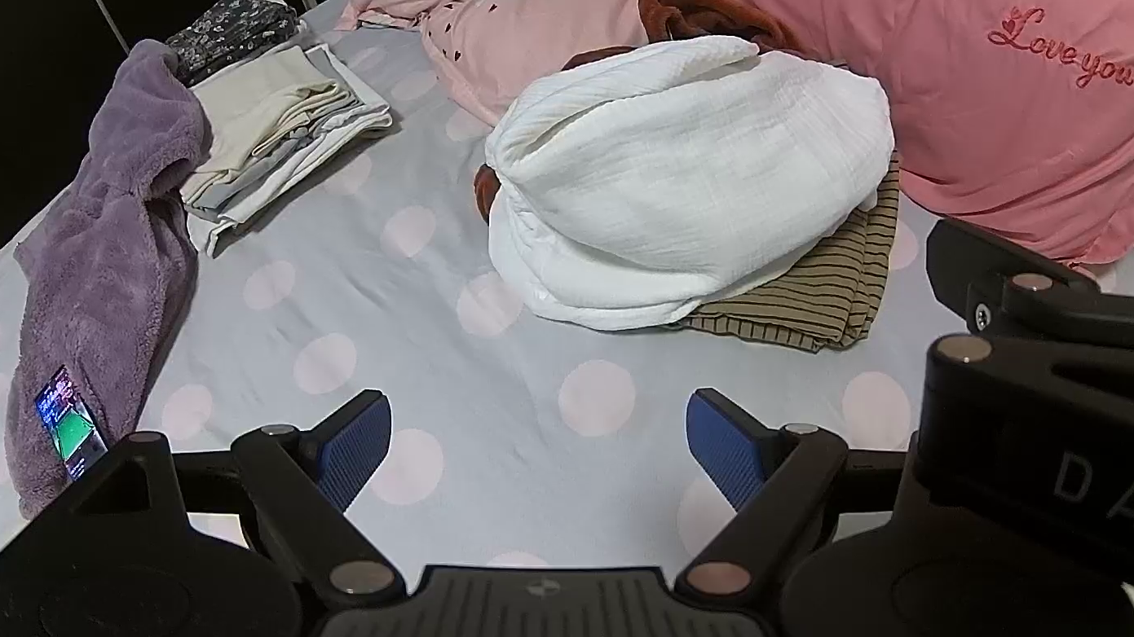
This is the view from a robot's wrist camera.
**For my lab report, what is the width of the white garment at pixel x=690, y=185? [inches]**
About 8.5 in, judging by the image.

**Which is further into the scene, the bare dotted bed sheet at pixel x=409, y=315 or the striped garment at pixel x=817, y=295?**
The bare dotted bed sheet is farther.

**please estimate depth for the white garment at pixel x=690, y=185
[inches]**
It's 17.7 in away.

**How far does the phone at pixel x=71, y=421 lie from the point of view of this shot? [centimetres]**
Roughly 51.3 cm from the viewpoint.

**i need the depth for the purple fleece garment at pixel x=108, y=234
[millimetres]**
I'd say 617 mm.

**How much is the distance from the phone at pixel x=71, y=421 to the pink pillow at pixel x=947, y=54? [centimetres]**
Roughly 98.9 cm in a straight line.

